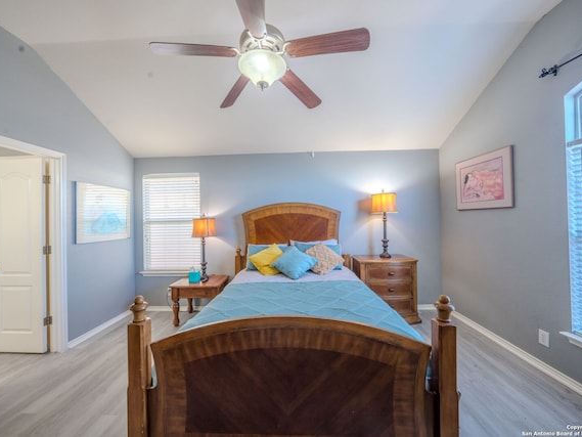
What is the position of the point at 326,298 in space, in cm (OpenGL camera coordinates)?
(29, -66, -210)

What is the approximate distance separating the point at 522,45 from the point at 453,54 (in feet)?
1.99

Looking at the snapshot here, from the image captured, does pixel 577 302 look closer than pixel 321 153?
Yes

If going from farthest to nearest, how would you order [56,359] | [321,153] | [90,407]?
1. [321,153]
2. [56,359]
3. [90,407]

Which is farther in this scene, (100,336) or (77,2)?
(100,336)

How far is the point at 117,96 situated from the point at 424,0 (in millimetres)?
3150

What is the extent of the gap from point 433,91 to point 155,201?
13.2 feet

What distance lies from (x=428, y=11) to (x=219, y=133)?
253 cm

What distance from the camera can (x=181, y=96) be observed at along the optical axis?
2820 millimetres

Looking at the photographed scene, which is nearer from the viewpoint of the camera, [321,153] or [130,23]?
[130,23]

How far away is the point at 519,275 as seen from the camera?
2570mm

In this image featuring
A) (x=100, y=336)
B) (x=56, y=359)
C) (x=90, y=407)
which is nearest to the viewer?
(x=90, y=407)

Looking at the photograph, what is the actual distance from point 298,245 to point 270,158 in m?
1.42

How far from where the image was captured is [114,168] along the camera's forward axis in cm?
337

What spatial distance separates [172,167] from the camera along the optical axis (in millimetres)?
3819

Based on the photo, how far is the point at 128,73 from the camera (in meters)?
2.52

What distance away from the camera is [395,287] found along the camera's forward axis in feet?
10.9

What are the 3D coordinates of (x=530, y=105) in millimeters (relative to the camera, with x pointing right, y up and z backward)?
(2218, 1047, -2415)

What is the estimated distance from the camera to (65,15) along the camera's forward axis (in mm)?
1991

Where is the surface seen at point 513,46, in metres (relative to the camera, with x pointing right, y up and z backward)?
(2.16, 1.67, -2.52)

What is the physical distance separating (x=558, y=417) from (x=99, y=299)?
4.41 meters

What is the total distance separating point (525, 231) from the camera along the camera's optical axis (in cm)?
250

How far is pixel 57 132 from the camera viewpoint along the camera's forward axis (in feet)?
8.38
